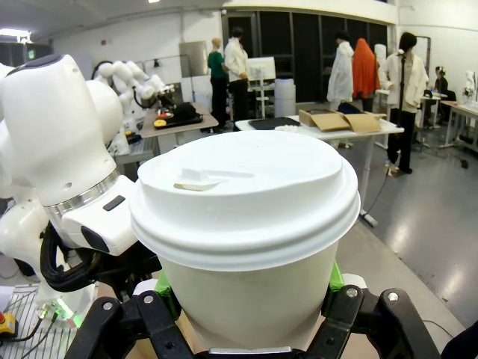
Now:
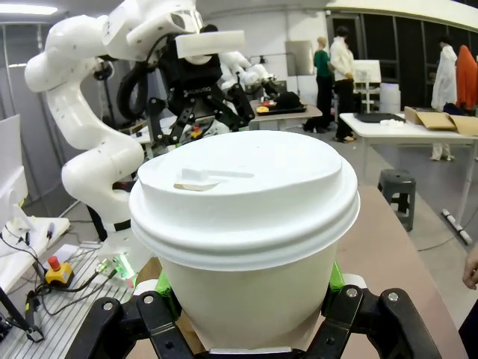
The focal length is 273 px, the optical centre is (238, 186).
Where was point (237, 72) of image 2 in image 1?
[134, 87]
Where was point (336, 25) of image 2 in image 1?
[231, 26]
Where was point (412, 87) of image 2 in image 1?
[308, 80]
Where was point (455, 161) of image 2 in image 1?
[353, 148]
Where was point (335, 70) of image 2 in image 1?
[230, 71]
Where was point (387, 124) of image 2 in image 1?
[281, 130]
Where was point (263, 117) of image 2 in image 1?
[161, 131]
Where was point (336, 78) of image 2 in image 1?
[230, 79]
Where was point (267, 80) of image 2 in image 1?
[163, 93]
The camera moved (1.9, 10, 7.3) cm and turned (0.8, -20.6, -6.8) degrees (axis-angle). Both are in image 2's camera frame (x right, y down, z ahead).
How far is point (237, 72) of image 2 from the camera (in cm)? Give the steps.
In image 1: (134, 87)
Lens distortion: too large to triangulate
Depth by eye ≈ 214.5 cm
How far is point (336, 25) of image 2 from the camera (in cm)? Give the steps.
In image 1: (231, 26)
Lens distortion: too large to triangulate
Depth by eye ≈ 504.7 cm
